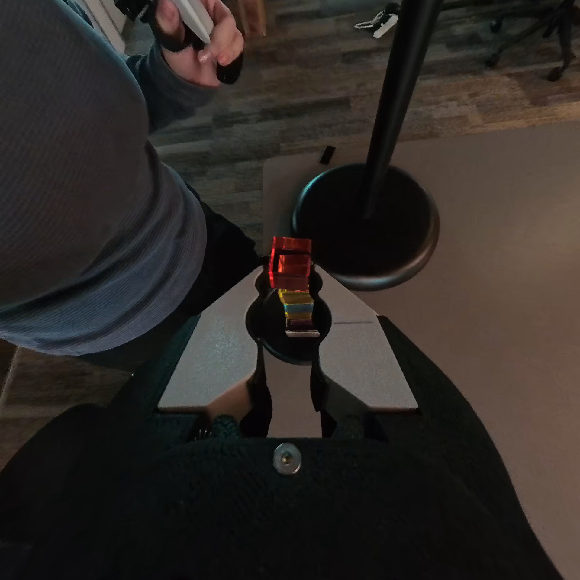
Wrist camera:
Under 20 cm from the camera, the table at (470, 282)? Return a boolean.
false
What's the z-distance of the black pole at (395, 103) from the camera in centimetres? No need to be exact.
23 cm
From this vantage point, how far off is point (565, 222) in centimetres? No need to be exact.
39 cm
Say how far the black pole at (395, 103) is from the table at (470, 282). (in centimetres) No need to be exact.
28 cm
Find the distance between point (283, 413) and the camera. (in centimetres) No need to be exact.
34 cm
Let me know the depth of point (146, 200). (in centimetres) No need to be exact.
31 cm
